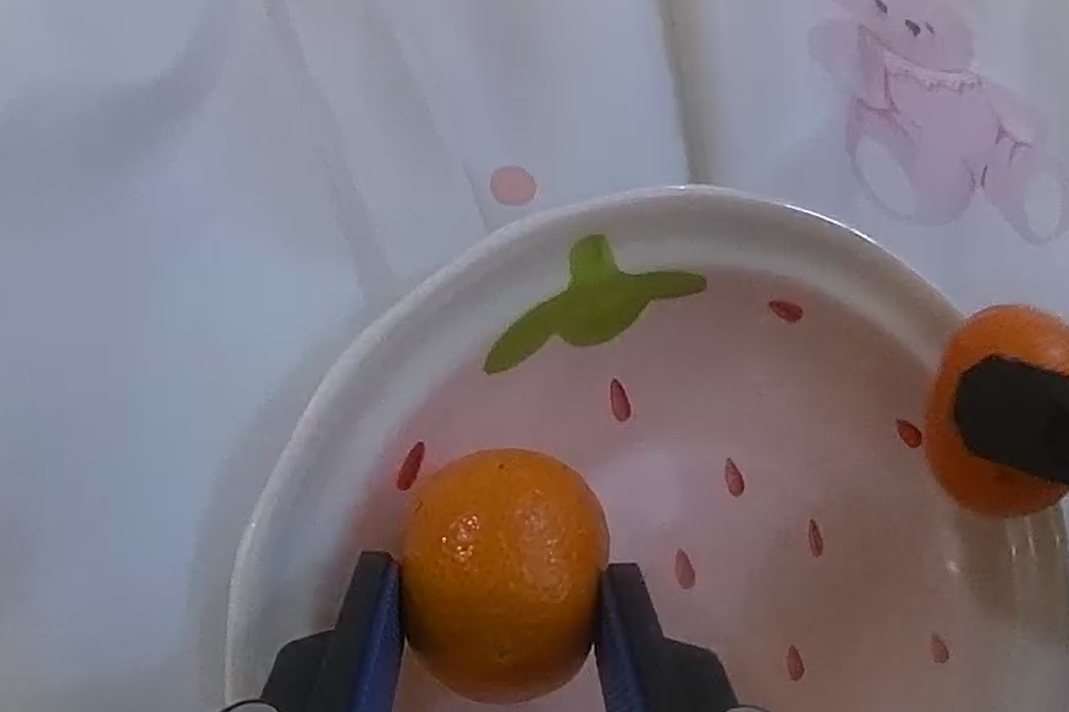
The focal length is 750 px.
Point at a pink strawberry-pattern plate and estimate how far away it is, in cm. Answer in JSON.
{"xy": [732, 362], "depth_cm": 16.4}
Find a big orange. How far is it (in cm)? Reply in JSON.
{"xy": [507, 533], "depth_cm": 11.1}
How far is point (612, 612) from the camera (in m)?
0.103
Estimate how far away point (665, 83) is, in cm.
17.8
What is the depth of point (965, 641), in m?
0.161
